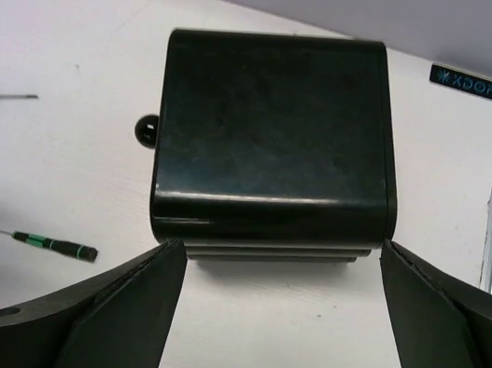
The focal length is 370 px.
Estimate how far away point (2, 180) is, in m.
0.446
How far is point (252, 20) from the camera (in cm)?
53.2
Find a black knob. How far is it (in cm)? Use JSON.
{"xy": [145, 129], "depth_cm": 31.1}
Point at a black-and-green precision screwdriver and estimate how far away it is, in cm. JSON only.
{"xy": [70, 249], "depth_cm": 42.7}
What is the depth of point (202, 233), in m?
0.280
